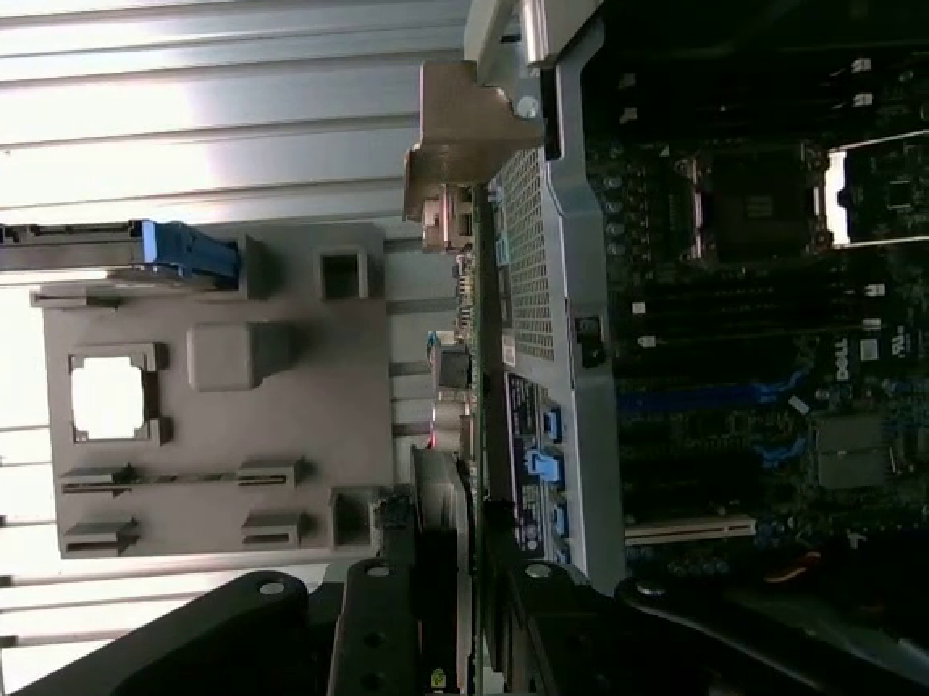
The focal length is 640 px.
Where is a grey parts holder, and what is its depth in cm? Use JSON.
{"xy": [202, 362], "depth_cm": 26.6}
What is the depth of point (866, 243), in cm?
39.0
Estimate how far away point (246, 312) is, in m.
0.406
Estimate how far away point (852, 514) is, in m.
0.404
